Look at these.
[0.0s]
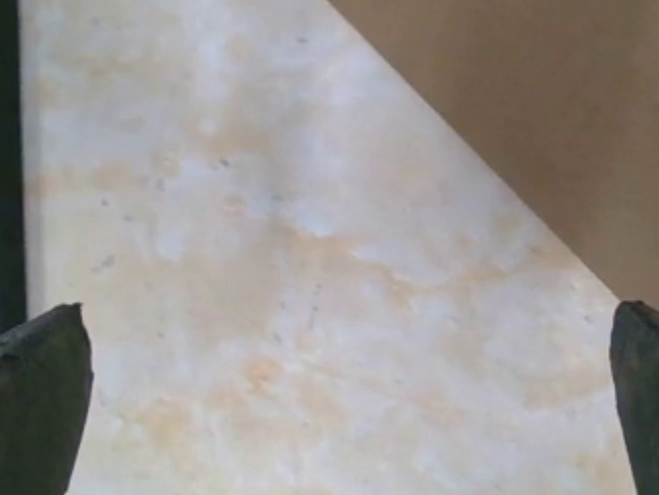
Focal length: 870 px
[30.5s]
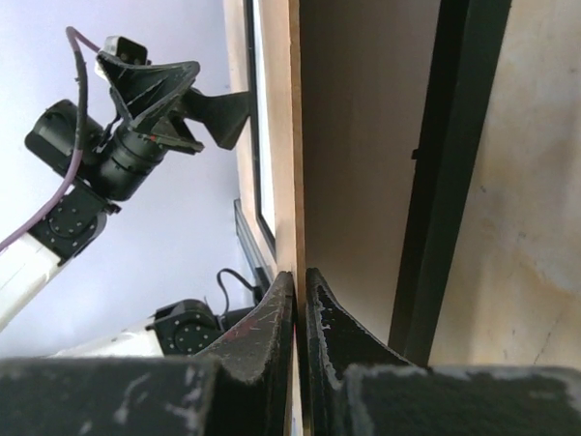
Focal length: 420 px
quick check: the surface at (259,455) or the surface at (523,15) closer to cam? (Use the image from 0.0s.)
the surface at (523,15)
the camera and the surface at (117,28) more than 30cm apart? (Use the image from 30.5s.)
yes
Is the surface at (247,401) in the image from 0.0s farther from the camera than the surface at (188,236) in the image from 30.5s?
no
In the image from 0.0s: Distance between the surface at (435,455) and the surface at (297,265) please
approx. 7.5cm
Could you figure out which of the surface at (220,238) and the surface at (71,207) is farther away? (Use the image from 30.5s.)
the surface at (220,238)
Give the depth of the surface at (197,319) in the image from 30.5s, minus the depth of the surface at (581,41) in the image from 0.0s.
28.5cm
